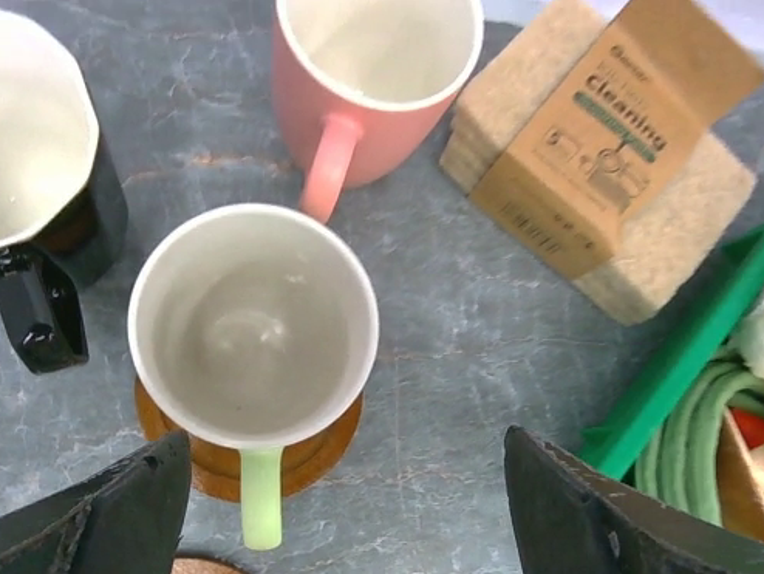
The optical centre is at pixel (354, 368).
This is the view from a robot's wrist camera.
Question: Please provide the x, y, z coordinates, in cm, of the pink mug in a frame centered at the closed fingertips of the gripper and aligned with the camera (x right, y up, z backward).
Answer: (1.0, 17.3, -15.9)

